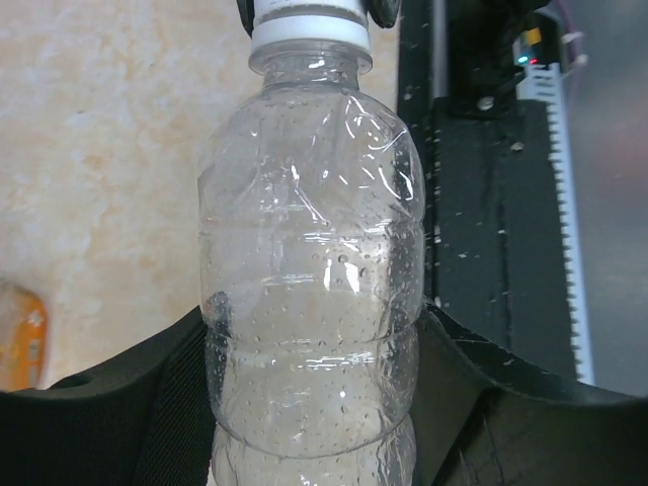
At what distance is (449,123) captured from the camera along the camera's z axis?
43.0 cm

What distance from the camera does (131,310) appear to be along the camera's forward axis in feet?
1.173

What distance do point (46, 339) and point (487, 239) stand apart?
1.244 ft

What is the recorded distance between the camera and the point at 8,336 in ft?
0.996

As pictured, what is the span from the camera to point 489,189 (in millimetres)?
407

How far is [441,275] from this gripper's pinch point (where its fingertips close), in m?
0.254

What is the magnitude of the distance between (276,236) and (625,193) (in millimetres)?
437

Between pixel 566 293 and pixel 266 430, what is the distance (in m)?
0.358

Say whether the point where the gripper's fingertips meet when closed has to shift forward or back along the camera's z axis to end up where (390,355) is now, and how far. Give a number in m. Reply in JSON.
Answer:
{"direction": "back", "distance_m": 0.048}

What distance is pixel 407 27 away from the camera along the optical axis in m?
0.474

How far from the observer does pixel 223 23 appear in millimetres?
458

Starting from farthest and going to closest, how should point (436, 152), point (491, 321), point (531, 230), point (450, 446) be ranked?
1. point (436, 152)
2. point (531, 230)
3. point (491, 321)
4. point (450, 446)

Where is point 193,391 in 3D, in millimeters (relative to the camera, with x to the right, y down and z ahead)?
(-28, 32, 94)

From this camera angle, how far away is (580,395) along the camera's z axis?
0.217 feet

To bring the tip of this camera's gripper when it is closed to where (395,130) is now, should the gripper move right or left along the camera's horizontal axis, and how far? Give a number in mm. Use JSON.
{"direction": "right", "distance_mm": 19}

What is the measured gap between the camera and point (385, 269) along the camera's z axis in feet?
0.322

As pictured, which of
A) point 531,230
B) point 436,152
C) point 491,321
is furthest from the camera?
point 436,152

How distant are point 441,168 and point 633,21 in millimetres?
299

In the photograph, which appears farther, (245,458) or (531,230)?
(531,230)

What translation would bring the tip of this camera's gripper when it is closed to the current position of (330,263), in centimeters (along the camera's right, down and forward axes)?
(0.4, -1.5, -5.6)

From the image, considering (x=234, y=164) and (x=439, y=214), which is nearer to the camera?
(x=234, y=164)

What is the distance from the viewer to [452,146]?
42.2 centimetres

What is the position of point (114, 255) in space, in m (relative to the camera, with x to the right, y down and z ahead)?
(-0.180, 0.011, 0.371)

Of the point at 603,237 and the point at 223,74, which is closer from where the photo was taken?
the point at 603,237

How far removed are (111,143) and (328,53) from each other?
1.204ft

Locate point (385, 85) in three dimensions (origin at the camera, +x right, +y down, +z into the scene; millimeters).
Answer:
(62, -159, 443)
